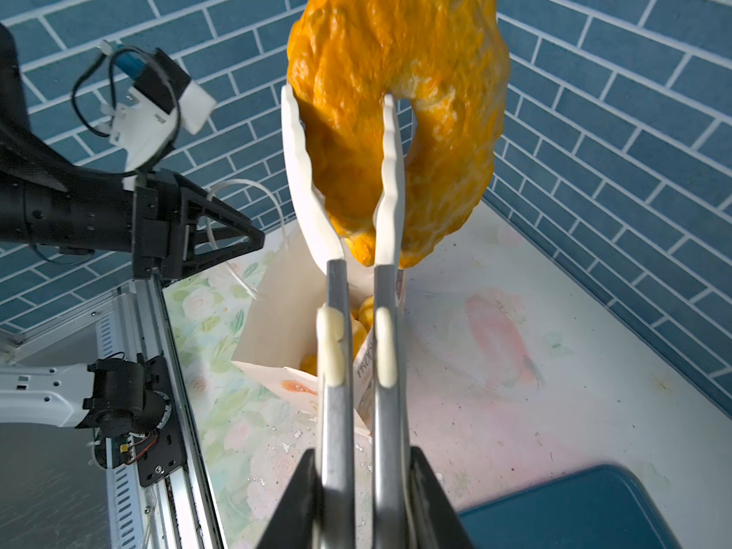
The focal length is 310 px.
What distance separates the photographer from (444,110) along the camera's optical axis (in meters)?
0.149

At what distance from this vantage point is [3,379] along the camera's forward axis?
0.332m

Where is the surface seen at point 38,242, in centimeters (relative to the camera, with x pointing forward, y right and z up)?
(20.7, -22.4, 2.1)

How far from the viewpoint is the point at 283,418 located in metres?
0.502

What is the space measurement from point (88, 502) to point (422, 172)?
67.4cm

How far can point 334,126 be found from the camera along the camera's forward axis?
0.442 feet

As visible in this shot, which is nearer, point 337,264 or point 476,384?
point 337,264

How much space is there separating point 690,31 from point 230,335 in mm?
741

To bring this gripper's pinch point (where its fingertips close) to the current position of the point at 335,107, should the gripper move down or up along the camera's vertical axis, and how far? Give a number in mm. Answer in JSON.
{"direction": "up", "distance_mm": 119}

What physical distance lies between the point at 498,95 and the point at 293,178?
0.372 feet

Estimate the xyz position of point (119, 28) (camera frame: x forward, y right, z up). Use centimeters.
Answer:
(42.6, -33.5, 31.2)

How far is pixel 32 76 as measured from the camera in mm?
411

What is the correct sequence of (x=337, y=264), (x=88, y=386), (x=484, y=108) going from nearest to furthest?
(x=337, y=264), (x=484, y=108), (x=88, y=386)

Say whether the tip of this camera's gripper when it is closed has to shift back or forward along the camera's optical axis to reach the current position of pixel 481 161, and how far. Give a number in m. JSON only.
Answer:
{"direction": "forward", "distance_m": 0.071}

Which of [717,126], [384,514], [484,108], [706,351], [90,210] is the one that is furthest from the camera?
[706,351]

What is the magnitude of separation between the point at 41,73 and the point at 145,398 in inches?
17.42

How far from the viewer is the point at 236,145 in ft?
2.016

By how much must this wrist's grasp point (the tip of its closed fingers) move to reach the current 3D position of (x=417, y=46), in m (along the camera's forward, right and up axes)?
(0.045, 0.025, 0.146)

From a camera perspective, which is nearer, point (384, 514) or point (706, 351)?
point (384, 514)

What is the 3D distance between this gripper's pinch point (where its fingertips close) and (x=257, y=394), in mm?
494

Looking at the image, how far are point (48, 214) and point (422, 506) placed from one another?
272mm

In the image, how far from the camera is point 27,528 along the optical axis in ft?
1.470

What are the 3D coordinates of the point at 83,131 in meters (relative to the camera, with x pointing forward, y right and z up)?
(0.476, -0.436, 0.206)

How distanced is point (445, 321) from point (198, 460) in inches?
18.72

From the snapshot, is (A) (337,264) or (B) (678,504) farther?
(B) (678,504)

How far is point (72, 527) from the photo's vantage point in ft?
1.457

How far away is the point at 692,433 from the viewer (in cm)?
44.7
